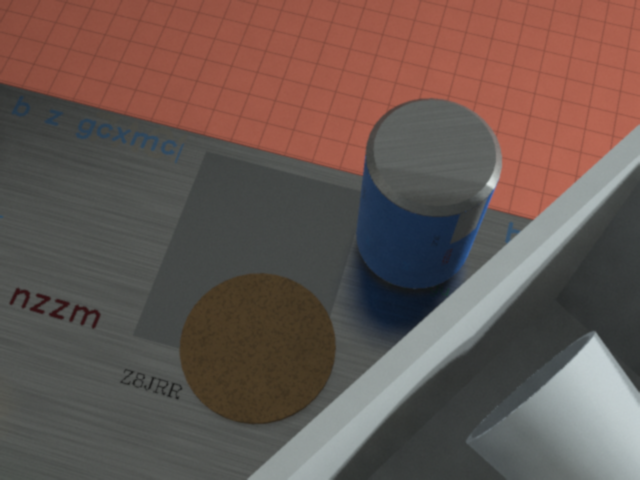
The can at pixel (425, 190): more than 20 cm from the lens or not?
Yep.
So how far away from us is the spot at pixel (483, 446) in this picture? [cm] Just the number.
35.5
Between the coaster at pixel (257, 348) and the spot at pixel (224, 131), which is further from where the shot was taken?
spot at pixel (224, 131)
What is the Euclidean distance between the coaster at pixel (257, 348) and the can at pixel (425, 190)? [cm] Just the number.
15.0
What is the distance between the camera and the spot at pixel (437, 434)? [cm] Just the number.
51.2
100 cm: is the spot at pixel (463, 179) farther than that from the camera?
Nope.
